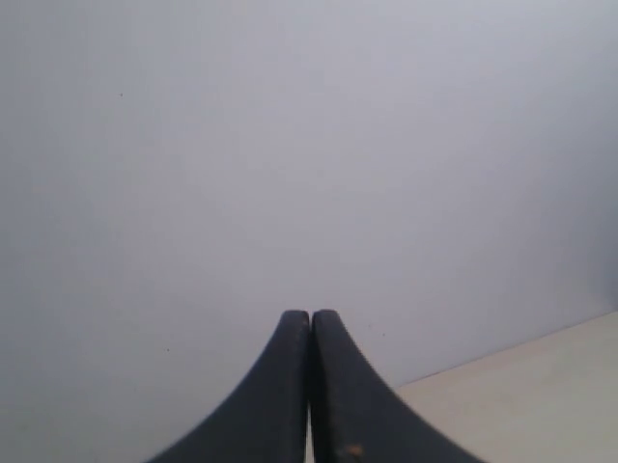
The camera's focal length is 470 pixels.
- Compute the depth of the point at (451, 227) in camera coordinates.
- 64.3 centimetres.
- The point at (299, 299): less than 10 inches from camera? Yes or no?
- No.
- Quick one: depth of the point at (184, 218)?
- 62.6 centimetres.
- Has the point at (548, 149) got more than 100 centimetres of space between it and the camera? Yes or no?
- No.
